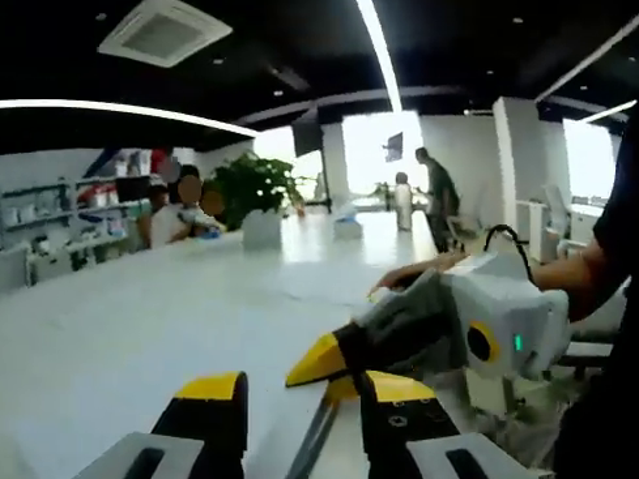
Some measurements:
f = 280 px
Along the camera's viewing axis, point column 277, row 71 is 367 centimeters out.
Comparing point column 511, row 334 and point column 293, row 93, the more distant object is point column 293, row 93.
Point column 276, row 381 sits 21 centimeters from the camera.
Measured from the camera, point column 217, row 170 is 84 centimeters away.
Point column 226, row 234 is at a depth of 148 centimeters.
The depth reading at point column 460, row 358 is 17 centimeters.
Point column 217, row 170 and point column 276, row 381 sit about 77 centimeters from each other.
